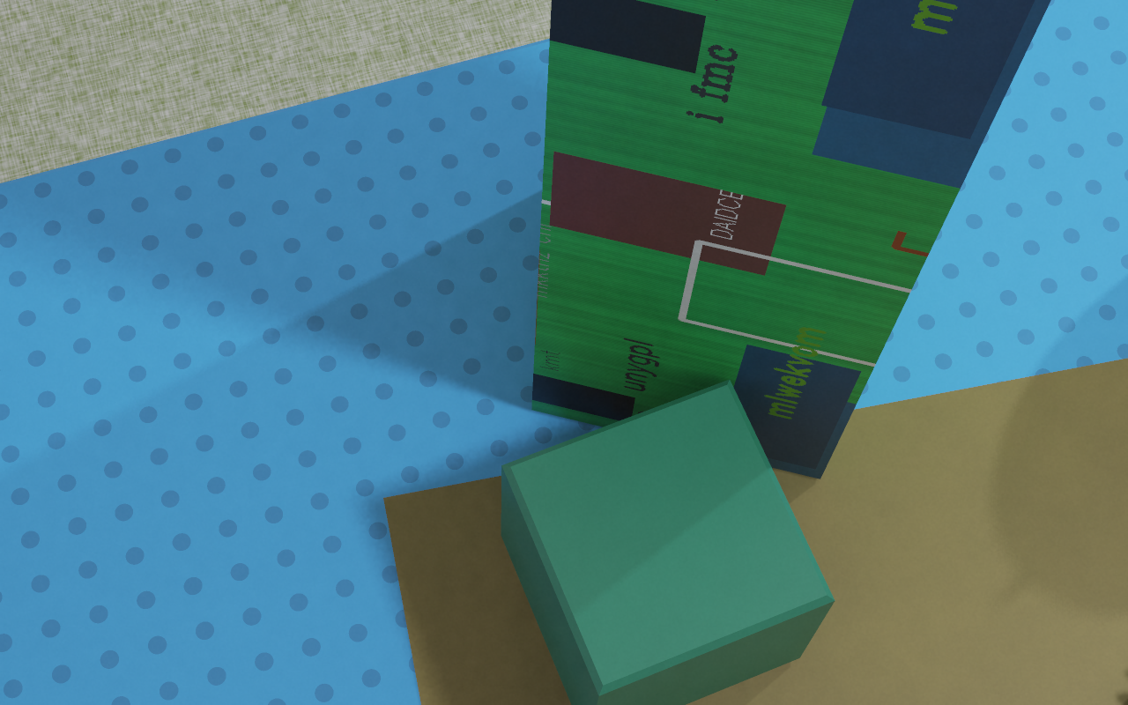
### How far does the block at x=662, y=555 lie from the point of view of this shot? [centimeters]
about 39.4 centimetres

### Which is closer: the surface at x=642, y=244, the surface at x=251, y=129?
the surface at x=642, y=244

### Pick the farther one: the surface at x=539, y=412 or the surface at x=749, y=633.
the surface at x=539, y=412

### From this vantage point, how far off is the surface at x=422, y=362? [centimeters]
about 46.6 centimetres

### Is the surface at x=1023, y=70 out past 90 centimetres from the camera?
no

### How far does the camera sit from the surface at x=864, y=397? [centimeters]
about 46.6 centimetres

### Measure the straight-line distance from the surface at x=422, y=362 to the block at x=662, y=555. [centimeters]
about 9.8 centimetres

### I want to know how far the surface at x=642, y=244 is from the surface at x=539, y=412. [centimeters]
about 10.4 centimetres

